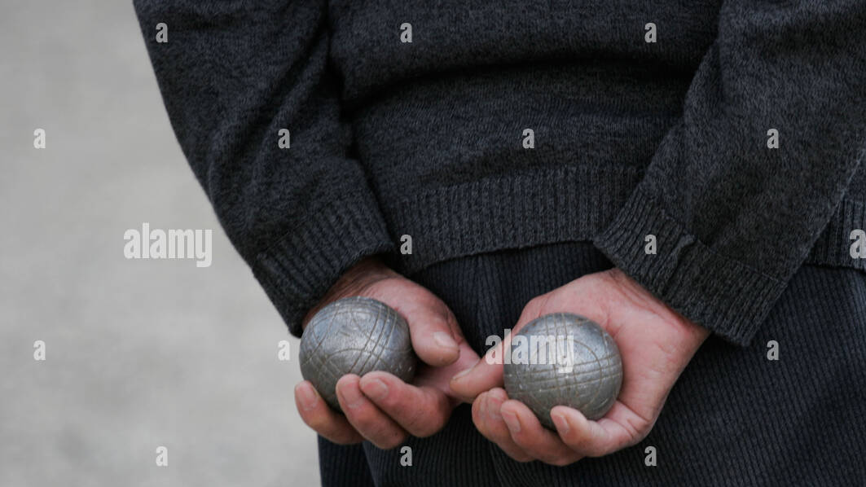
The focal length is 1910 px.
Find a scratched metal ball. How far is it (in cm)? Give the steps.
Position in the image: (564, 366)
Endpoints: (505, 359), (622, 374)
Size in pixels = √((622 - 505)² + (374 - 359)²) = 118 px
Physical size ≈ 7.3 cm
Distance from the camera = focal length · physical size / size in pixels = 1910 · 7.3 / 118 = 118.2 cm
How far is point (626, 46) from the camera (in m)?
1.24
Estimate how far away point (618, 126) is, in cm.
124.8
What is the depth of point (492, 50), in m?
1.26
